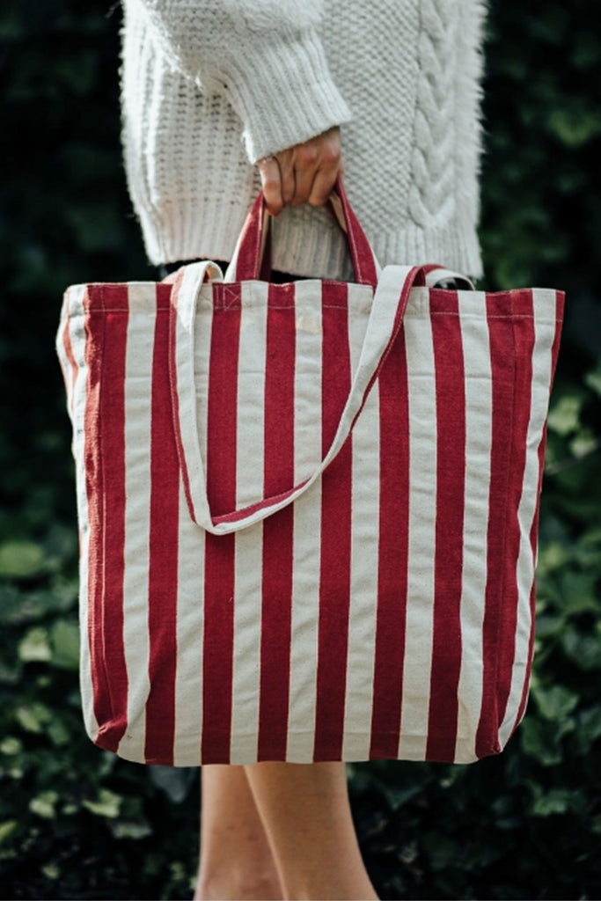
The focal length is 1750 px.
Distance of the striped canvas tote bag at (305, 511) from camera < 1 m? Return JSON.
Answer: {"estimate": false}
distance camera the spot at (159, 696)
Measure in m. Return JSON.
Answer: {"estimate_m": 1.50}
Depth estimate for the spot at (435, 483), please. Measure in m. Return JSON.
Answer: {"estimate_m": 1.50}
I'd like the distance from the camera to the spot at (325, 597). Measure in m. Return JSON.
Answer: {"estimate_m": 1.48}
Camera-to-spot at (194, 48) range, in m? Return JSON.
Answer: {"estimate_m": 1.51}
